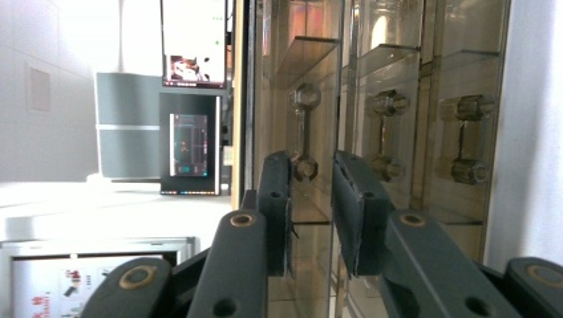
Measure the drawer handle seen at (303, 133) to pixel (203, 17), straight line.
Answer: The distance from the drawer handle seen at (303, 133) to pixel (203, 17) is 1.66 metres.
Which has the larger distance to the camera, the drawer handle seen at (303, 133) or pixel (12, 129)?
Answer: Between the drawer handle seen at (303, 133) and pixel (12, 129), the greater distance from the camera belongs to pixel (12, 129).
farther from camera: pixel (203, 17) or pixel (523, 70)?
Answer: Of pixel (203, 17) and pixel (523, 70), the one farther from the camera is pixel (203, 17).
